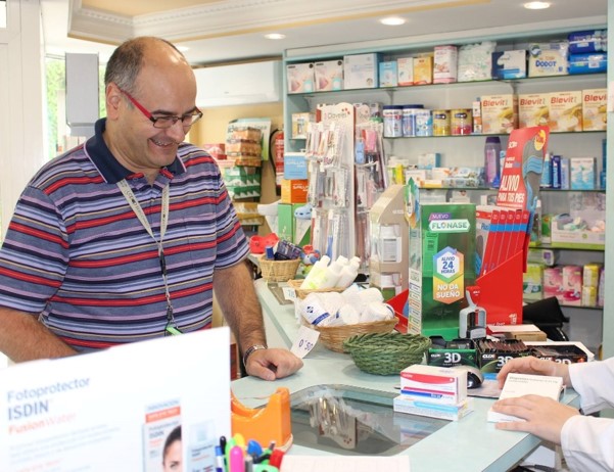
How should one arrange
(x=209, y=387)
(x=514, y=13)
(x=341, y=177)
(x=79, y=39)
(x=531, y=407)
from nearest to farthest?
(x=209, y=387) → (x=531, y=407) → (x=341, y=177) → (x=514, y=13) → (x=79, y=39)

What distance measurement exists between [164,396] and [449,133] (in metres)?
5.62

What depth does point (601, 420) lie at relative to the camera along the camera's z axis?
1.69 m

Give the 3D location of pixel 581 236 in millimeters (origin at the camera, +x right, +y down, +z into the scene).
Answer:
(2052, 4, 5590)

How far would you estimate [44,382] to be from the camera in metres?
0.85

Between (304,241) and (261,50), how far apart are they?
349 centimetres

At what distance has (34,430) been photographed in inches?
33.4

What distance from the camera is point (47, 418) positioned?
856 millimetres

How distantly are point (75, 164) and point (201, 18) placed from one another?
5.22m

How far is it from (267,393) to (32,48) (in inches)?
189

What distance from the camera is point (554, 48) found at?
5750 mm

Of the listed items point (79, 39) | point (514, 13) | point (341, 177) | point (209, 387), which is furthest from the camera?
point (79, 39)

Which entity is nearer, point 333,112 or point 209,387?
point 209,387

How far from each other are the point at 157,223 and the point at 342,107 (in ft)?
6.64

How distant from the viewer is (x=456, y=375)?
6.03 ft

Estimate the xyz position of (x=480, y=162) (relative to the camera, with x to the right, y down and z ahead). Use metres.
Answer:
(1.49, -0.63, 6.44)

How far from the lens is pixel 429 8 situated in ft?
18.3

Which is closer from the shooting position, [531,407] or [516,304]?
[531,407]

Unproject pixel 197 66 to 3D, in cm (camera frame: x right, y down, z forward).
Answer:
(-125, -193, 855)

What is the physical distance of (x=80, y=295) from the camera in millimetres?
2051

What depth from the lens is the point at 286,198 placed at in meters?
5.12

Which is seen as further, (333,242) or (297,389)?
(333,242)

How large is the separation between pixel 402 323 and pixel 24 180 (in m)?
4.14
